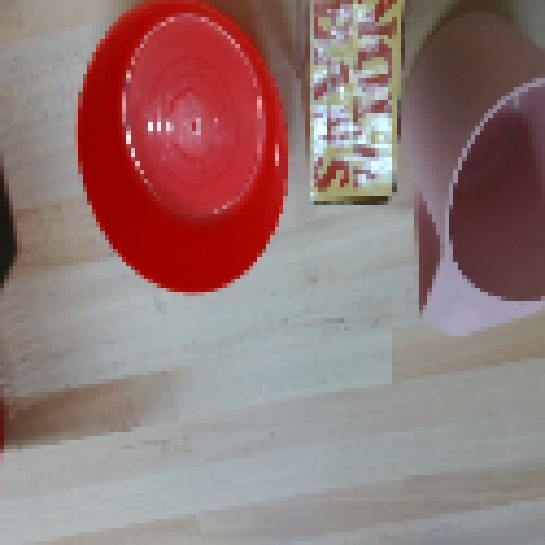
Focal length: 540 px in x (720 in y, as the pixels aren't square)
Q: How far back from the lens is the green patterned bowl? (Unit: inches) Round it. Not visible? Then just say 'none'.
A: none
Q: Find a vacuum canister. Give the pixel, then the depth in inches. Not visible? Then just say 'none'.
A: none
Q: What's the depth to the bowl at (185, 141)? (Unit: inches) Round it. Not visible? Then just say 'none'.
A: 13 in.
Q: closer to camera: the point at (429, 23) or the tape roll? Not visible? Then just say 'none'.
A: none
